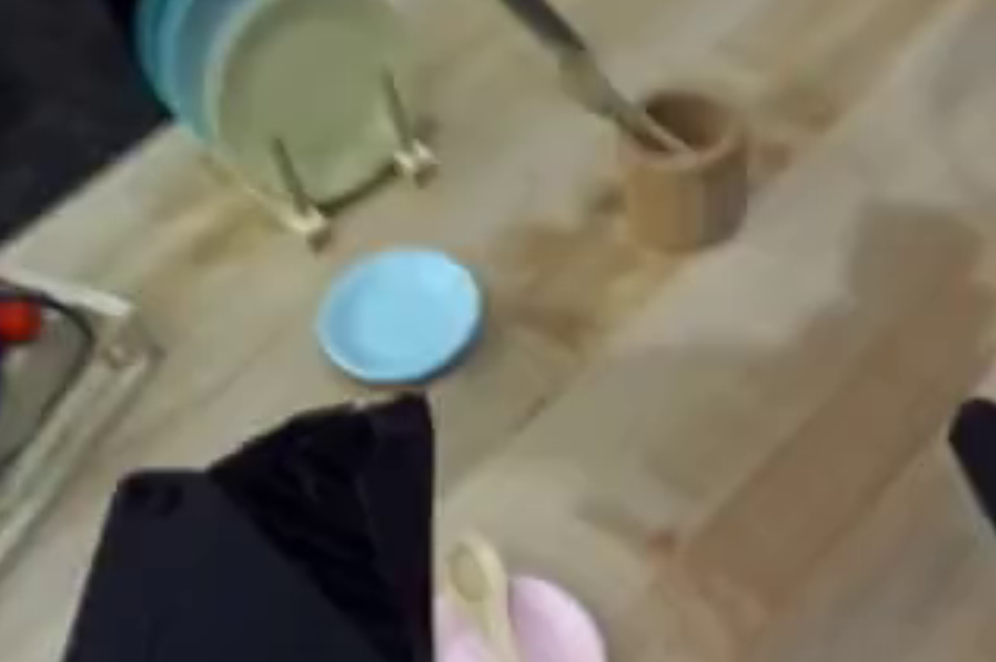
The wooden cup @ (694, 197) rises 0.056 m from the table.
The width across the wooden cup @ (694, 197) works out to 0.057 m.
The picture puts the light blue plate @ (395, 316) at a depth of 0.561 m.
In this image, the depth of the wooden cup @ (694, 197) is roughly 0.528 m.
